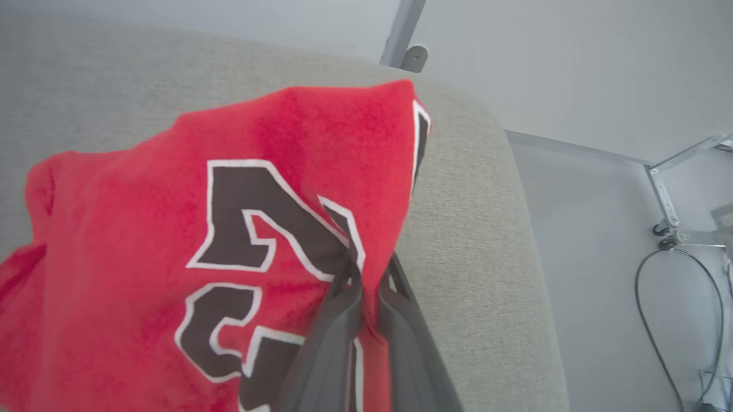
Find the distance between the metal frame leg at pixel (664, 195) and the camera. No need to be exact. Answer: 90 cm
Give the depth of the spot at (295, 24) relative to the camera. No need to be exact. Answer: 41 cm
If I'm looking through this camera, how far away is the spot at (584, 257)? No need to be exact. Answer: 78 cm
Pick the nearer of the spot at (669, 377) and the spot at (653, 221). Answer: the spot at (669, 377)
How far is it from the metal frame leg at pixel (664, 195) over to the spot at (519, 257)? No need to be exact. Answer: 108 cm
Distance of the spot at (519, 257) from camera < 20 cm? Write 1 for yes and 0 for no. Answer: 0
